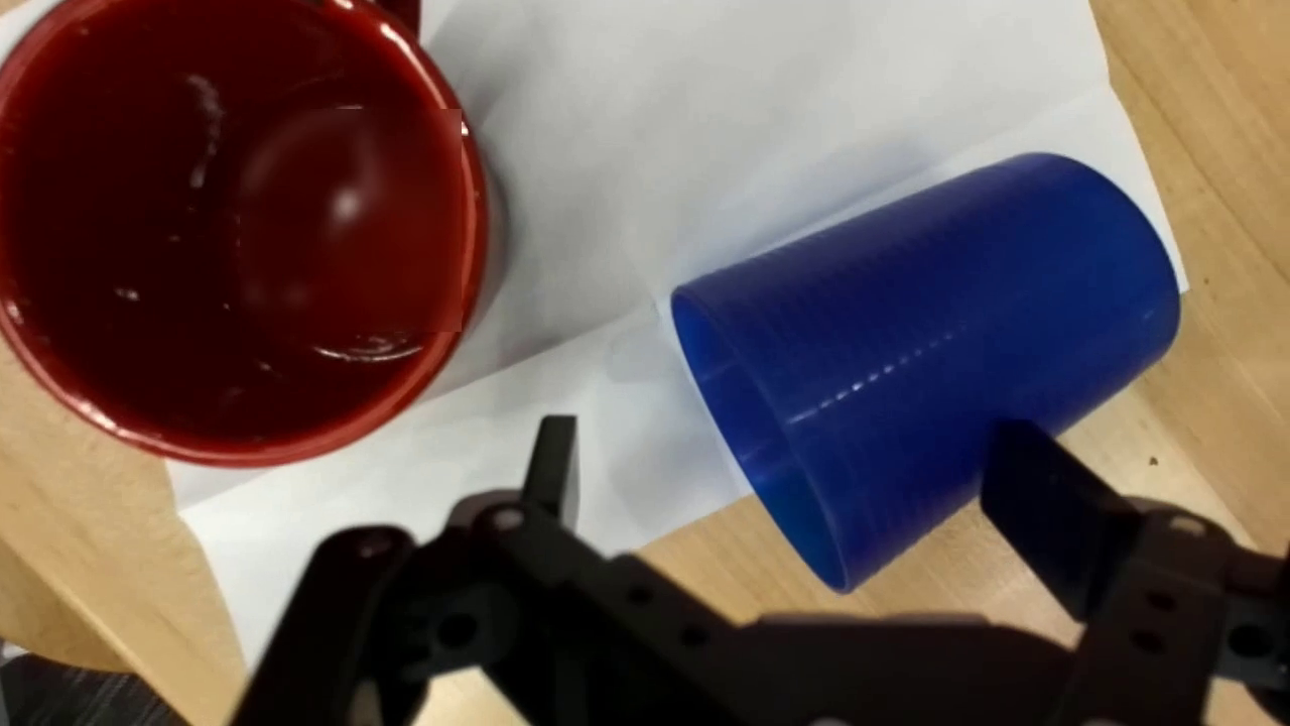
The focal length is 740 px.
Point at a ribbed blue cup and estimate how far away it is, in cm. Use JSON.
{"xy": [970, 311], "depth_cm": 15.2}
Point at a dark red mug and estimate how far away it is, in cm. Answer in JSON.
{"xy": [244, 205], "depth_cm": 20.3}
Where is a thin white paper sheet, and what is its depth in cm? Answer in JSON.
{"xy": [696, 127], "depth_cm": 21.6}
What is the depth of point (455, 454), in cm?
22.4
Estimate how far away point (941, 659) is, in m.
0.088
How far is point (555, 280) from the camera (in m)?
0.219
